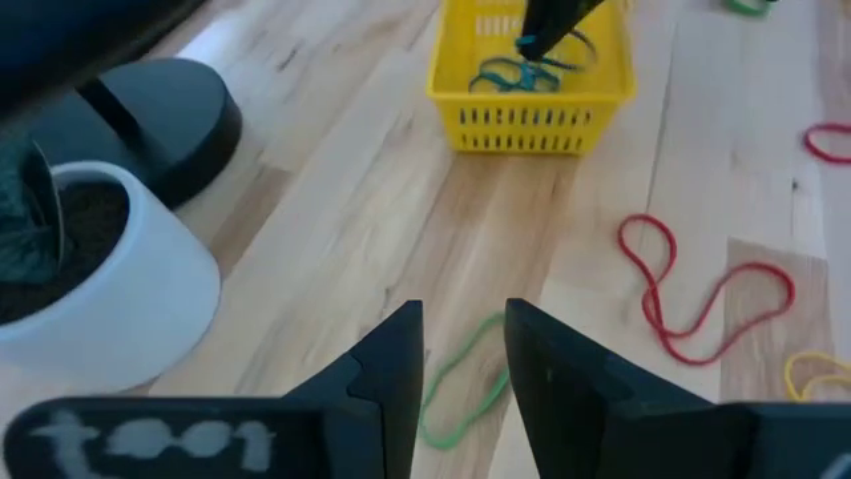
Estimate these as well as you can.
* **the white plant pot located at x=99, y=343 horizontal side vs hand:** left
* **the white plant pot ahead of fingertips along the gripper's pointing direction:** 7 centimetres
* **wrist-cam fingertip alignment to the yellow bin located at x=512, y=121:** right by 4 centimetres / up by 4 centimetres
* **EE vertical move in image to aim at the white plant pot:** down
* **the yellow bin offset from the fingertips along pointing direction:** 17 centimetres
